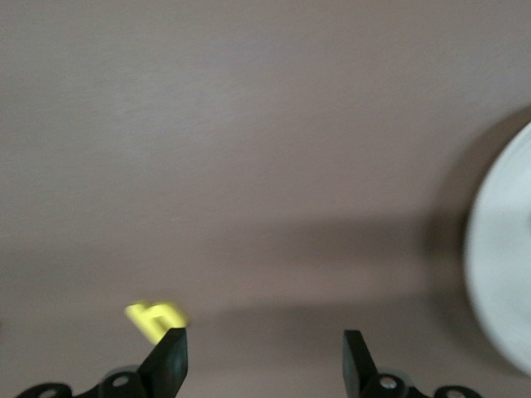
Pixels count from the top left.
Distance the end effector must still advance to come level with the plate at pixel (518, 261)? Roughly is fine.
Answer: 7 centimetres
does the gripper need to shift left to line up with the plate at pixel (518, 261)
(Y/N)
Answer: N
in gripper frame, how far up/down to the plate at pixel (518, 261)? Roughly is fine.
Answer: up 2 centimetres
